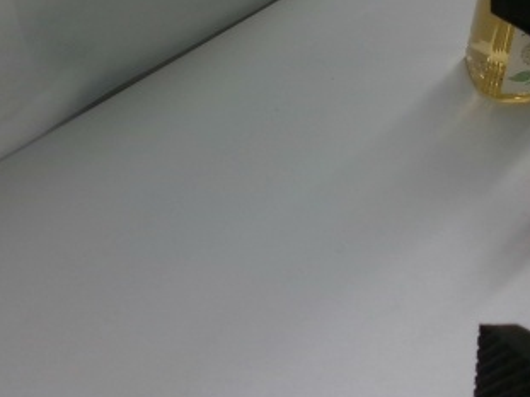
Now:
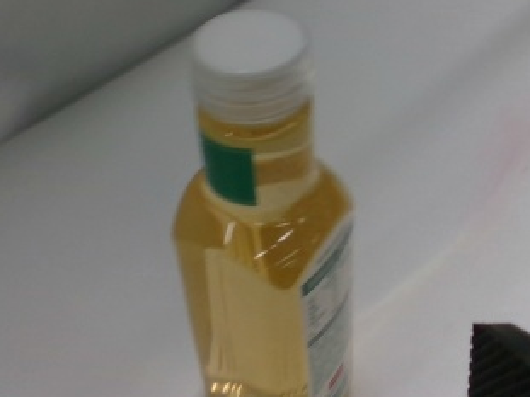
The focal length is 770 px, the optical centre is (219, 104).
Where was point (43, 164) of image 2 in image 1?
[98, 154]
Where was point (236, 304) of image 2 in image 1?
moved
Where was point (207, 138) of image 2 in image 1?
moved
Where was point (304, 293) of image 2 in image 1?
moved
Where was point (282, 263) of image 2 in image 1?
moved
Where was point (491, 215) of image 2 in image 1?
out of view
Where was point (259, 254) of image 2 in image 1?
moved
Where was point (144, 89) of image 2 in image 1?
[196, 82]
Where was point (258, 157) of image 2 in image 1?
moved
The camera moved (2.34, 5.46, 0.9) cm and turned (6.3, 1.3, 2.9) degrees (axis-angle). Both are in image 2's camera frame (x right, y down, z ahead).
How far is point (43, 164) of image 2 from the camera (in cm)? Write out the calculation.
Same point in image 1: (98, 154)
Lens distortion: small
Corrected for the turn = (98, 154) rotated by (-6.3, -1.3, -2.9) degrees = (83, 247)
Parallax in y = 247 - 164 = 83 px
Pixels from centre = 247 - 104 = 143 px
Depth = (focal length * move down - pixels from centre * move ahead) / parallax = (770 * 5.46 - 143 * 0.9) / 83 = (4204.2 - 128.7) / 83 = 4075.5 / 83 = 49.1 cm
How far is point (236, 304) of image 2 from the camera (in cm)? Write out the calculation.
Same point in image 1: it moved, so can't triangulate
Estimated depth ≈ 26.3 cm
